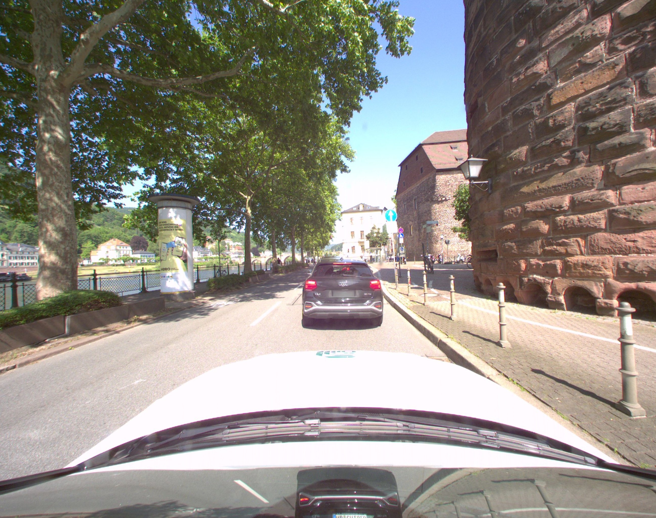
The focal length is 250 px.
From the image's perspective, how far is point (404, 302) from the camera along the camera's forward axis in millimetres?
6983

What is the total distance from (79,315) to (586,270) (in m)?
10.7

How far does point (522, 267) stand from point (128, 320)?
10191 mm

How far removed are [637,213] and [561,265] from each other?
1.34 metres

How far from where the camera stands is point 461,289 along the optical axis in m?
8.38

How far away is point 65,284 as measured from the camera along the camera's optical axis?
6.00 metres

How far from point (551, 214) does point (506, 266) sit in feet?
5.07

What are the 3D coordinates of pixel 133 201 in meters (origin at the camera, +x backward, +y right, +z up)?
(-18.80, -15.22, 4.20)

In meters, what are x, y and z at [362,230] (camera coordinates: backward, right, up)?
(-68.58, 8.47, 7.43)

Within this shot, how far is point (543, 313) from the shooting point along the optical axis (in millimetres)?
4928

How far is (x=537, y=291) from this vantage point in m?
5.86

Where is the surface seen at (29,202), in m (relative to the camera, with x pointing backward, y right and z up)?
(-10.74, -13.24, 2.36)

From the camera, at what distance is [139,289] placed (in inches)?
493

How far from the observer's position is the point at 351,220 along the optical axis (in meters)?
69.4

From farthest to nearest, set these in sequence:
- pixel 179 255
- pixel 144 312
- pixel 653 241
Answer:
pixel 179 255
pixel 144 312
pixel 653 241

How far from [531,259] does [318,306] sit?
16.1 ft

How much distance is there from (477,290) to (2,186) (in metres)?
19.4

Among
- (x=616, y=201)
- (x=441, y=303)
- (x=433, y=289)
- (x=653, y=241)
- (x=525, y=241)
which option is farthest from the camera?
(x=433, y=289)

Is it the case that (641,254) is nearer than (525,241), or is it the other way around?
(641,254)

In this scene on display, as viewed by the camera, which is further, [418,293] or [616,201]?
[418,293]

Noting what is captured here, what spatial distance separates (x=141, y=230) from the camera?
1942 centimetres

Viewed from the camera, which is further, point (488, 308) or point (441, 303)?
point (441, 303)

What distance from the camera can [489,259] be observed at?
7158 mm
